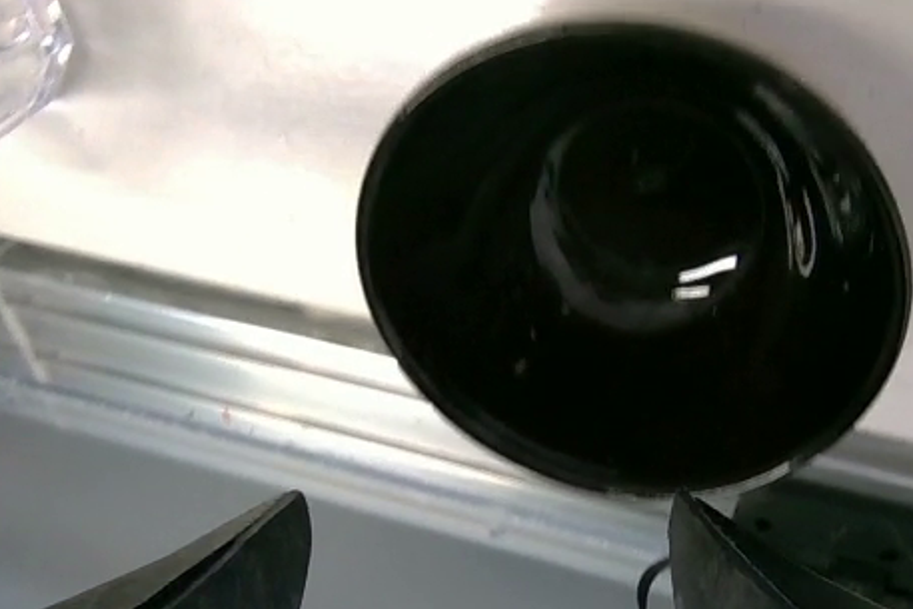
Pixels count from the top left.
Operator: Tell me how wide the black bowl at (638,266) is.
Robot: 10.9cm
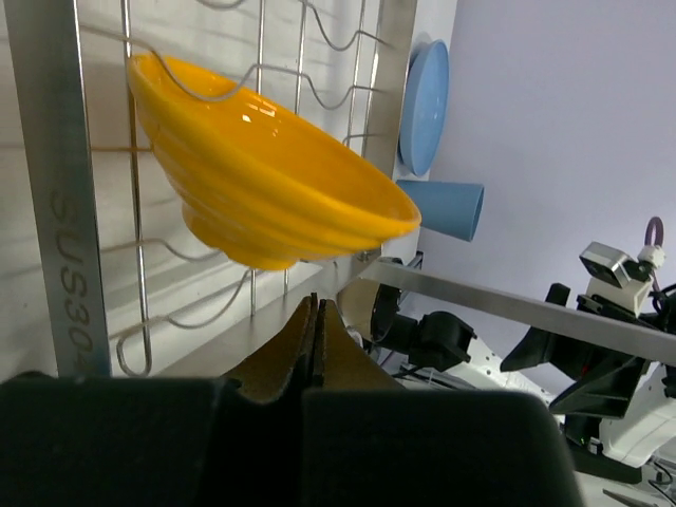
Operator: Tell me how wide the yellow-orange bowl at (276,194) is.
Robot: 8.8cm
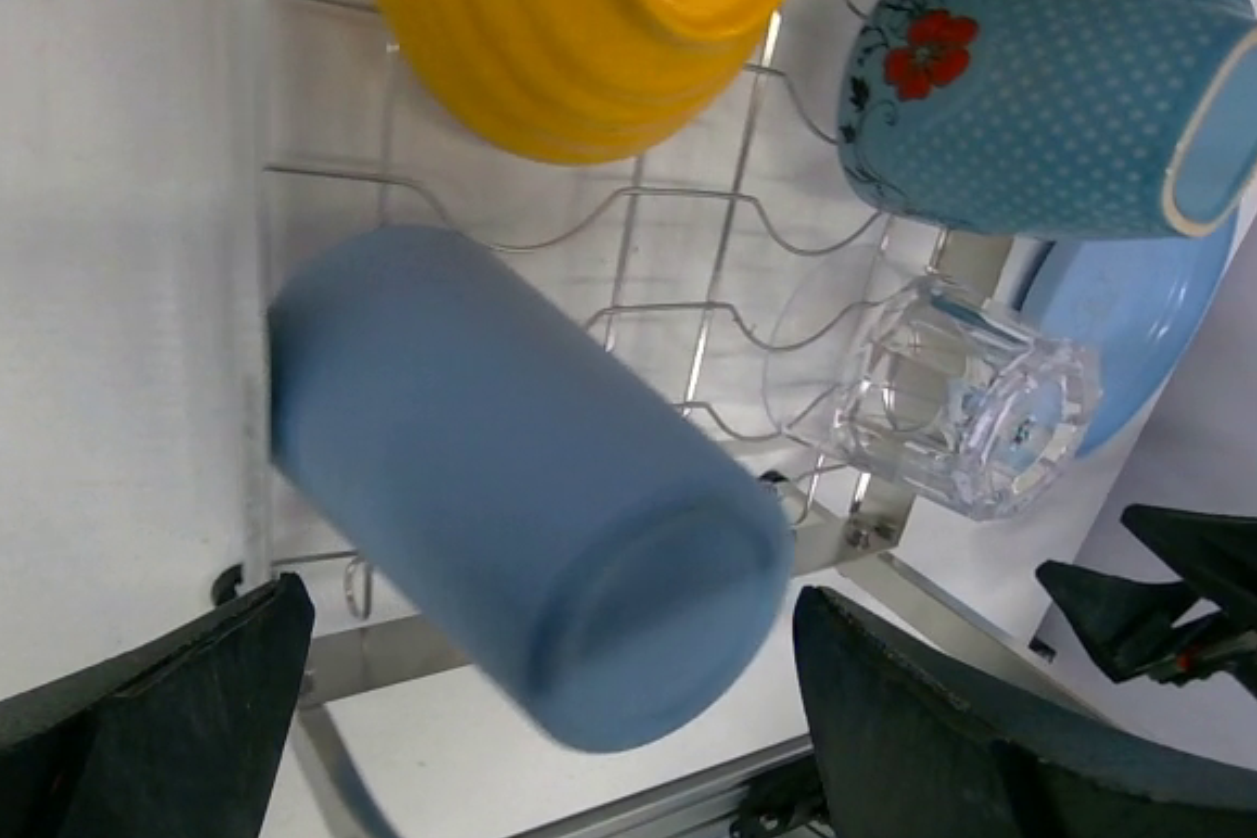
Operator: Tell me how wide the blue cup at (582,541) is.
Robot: 6.3cm
